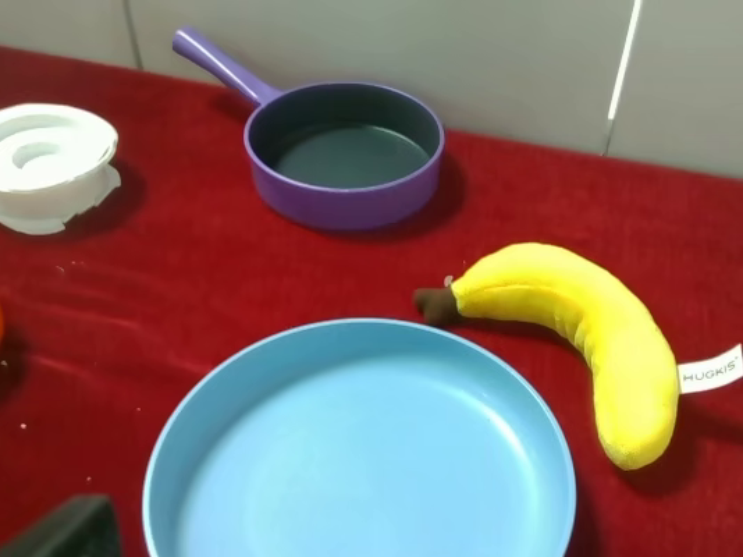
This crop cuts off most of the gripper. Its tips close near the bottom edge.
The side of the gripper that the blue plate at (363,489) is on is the left.
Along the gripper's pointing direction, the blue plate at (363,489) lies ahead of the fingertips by 11 inches.
